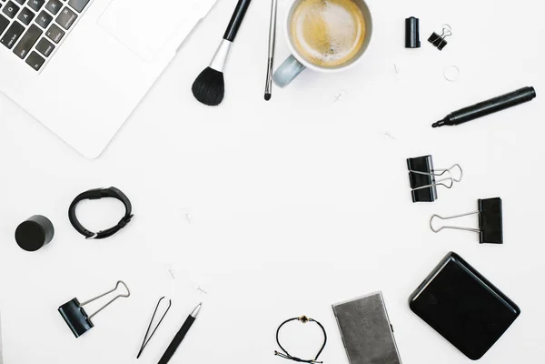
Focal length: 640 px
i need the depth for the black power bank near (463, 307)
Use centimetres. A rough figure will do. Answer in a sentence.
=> From the lens, the black power bank near (463, 307) is about 73 centimetres away.
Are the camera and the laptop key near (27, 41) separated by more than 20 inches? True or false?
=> true
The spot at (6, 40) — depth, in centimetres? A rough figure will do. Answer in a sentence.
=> The range from the camera to the spot at (6, 40) is 68 centimetres.
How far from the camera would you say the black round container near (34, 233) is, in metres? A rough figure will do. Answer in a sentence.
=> From the viewpoint of this photo, the black round container near (34, 233) is 0.72 metres away.
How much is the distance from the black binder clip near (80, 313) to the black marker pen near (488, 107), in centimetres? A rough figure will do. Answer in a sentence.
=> The real-world distance between the black binder clip near (80, 313) and the black marker pen near (488, 107) is approximately 52 centimetres.
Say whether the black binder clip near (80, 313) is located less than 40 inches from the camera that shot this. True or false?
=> true
